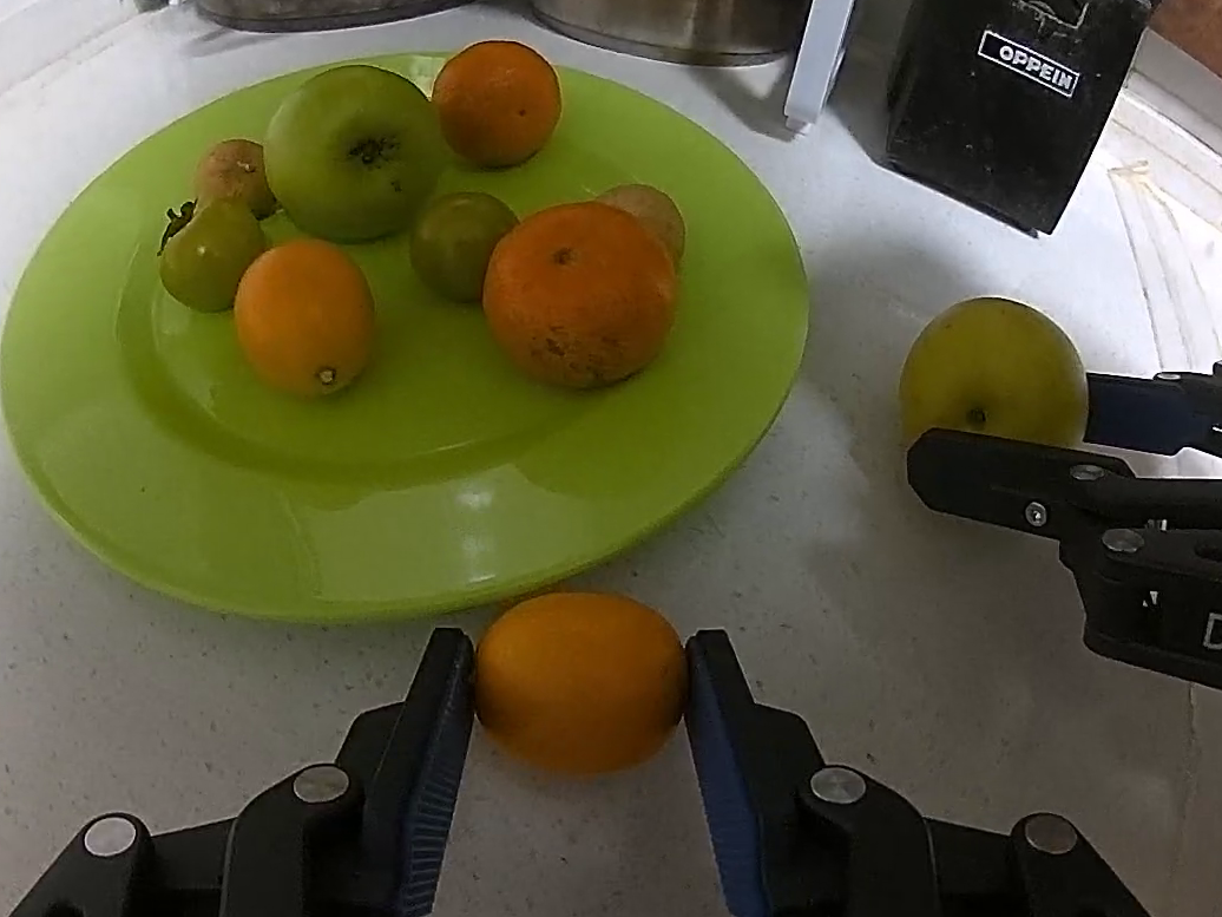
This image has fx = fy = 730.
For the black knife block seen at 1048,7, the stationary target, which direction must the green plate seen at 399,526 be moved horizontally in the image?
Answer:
Right.
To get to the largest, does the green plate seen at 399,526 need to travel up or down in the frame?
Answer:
Up.
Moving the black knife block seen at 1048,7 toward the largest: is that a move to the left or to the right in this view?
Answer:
Left.
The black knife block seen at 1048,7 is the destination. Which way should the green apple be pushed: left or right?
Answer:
Right.
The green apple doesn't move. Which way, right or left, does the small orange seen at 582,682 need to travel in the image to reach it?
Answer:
Left.
